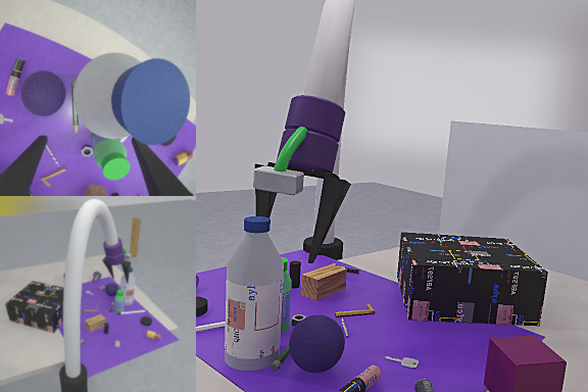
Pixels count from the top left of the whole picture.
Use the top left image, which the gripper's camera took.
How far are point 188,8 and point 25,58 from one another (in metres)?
1.840

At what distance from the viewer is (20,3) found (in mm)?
184

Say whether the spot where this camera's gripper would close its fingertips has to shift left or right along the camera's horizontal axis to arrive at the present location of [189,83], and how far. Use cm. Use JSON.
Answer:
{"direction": "right", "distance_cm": 92.7}

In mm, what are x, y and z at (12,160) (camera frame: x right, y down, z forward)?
(-178, 133, 200)

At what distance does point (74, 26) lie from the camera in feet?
0.669

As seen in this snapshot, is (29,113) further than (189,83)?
No

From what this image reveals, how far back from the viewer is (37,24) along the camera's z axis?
19.4cm

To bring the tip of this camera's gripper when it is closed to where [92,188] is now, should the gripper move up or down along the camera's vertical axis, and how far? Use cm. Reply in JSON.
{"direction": "down", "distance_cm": 15.1}

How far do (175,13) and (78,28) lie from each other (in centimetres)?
144.2

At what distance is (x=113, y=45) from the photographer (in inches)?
8.45

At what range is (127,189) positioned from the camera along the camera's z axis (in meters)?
0.235

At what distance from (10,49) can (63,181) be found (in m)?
0.287

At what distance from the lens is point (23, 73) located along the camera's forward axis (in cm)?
19.6

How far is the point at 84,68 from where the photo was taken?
8.6cm

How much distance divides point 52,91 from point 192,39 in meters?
1.557

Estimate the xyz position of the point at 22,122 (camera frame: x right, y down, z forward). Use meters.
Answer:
(-0.139, 0.045, 0.200)

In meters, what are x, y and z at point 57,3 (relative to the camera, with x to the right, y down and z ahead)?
(-0.079, -0.192, 0.196)

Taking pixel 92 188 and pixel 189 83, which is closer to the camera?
pixel 92 188

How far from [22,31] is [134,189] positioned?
1.382 feet

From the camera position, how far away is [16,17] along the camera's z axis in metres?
0.186

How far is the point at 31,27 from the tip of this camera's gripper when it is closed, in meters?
0.231

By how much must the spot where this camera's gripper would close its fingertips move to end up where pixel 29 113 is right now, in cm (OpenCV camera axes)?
(-11.6, -0.4, 10.9)

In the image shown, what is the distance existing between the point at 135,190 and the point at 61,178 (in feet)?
0.583

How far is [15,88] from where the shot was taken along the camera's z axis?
0.606 ft
